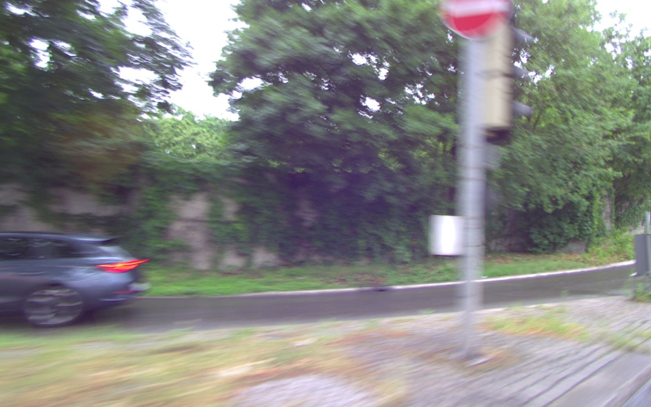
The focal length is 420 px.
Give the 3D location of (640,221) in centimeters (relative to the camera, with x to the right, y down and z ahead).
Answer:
(2163, 120, 2884)

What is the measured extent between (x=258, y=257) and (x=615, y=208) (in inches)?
913

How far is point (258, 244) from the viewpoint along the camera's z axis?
1233 cm

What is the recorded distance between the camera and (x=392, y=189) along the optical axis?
38.6 ft

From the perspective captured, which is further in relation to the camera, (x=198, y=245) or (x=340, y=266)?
(x=340, y=266)

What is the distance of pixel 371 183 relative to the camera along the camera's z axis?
1159cm

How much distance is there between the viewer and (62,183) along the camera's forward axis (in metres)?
13.4

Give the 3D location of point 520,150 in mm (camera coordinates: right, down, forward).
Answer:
(6036, -1581, 13062)

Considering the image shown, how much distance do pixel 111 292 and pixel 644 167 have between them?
74.3 feet

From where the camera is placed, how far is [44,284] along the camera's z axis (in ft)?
21.6

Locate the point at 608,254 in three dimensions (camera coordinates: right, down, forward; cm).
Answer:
(1127, 197, 1671)

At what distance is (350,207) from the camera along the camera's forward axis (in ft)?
42.3

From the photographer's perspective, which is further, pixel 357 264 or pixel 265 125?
pixel 357 264

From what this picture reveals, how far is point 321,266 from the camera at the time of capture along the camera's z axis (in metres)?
12.5

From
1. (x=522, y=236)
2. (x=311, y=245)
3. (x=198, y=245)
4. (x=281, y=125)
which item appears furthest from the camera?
(x=522, y=236)

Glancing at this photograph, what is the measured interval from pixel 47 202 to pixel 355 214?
384 inches

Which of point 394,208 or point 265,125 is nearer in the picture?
point 265,125

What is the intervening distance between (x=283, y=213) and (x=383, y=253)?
342cm

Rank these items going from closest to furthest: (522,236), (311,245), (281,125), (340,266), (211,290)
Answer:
(211,290), (281,125), (340,266), (311,245), (522,236)

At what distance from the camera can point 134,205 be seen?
489 inches

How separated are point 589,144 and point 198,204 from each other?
46.7 ft

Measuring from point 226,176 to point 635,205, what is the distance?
96.2 feet

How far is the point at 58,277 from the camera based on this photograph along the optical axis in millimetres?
6425
